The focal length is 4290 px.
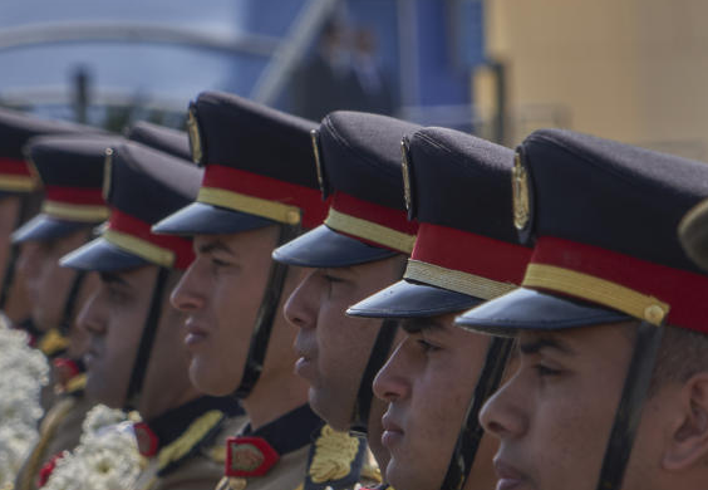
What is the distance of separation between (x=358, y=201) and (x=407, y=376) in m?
0.95

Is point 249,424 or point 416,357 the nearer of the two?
point 416,357

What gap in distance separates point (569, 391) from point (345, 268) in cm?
194

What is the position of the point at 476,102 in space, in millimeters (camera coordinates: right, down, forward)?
(1131, -1317, 39734)

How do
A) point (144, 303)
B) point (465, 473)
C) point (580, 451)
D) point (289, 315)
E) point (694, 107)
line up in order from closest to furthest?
point (580, 451)
point (465, 473)
point (289, 315)
point (144, 303)
point (694, 107)

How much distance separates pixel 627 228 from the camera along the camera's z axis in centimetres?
398

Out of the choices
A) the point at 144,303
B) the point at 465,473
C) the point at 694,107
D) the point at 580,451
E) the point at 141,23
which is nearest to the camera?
the point at 580,451

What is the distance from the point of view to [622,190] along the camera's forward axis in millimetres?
4005

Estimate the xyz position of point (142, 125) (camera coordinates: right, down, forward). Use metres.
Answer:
(-0.43, -0.24, 8.66)

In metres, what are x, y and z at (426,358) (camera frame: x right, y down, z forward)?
(0.08, 0.13, 4.97)

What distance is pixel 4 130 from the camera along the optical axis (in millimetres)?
10923

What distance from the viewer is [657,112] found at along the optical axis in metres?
50.2

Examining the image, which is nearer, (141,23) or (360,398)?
(360,398)

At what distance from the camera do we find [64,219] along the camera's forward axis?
947 centimetres

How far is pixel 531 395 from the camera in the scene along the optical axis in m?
3.89

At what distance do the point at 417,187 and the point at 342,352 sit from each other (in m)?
0.63

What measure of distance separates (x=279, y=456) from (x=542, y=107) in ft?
141

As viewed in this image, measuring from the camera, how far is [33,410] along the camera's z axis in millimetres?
10127

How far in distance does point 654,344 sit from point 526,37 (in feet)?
156

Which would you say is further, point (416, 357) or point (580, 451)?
point (416, 357)

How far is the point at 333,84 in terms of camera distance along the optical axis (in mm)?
21355

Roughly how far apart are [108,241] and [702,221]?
5043 millimetres

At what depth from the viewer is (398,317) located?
4.90 metres
